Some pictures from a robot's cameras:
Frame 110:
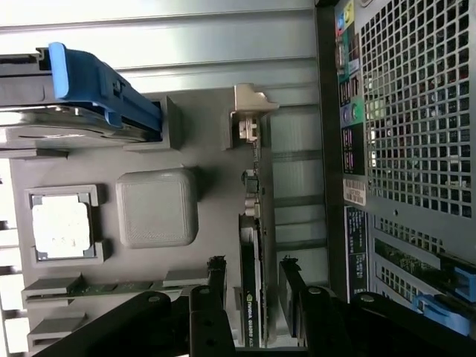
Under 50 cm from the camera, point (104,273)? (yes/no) Yes
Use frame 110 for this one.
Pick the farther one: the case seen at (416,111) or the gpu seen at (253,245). The gpu
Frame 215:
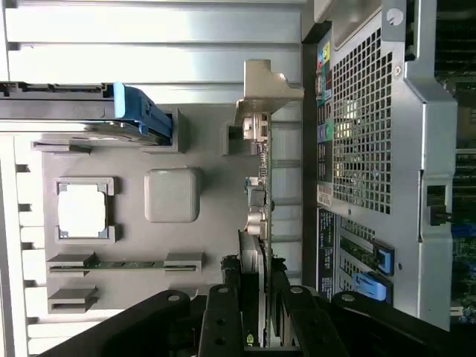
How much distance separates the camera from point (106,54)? About 29.2 cm
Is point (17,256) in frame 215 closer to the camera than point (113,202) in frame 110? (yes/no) No
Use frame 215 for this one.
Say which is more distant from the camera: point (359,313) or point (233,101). Point (233,101)
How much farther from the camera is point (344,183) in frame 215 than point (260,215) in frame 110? 5.8 cm
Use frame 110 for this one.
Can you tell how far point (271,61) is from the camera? About 24.7 cm
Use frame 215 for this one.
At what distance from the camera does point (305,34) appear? About 27.4 cm
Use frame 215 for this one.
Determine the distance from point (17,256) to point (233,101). About 27.6 cm
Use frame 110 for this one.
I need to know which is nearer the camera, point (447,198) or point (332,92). Point (447,198)
